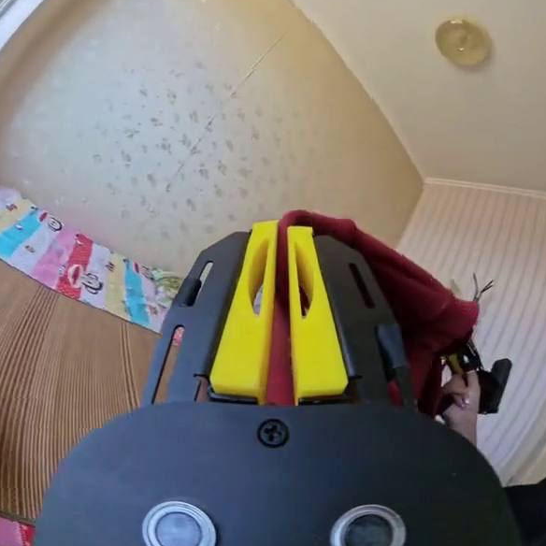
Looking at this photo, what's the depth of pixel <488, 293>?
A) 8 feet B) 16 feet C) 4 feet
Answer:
A) 8 feet
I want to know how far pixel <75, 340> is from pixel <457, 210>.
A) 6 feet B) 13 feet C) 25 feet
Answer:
B) 13 feet
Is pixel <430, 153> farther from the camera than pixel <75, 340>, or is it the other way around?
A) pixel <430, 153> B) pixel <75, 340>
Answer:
A) pixel <430, 153>
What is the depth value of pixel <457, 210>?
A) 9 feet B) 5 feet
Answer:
A) 9 feet
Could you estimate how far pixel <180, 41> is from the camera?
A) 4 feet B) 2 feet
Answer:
A) 4 feet
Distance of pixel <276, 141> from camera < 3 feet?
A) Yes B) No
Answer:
B) No
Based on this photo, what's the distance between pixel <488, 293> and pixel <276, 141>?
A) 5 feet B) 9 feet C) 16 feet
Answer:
B) 9 feet
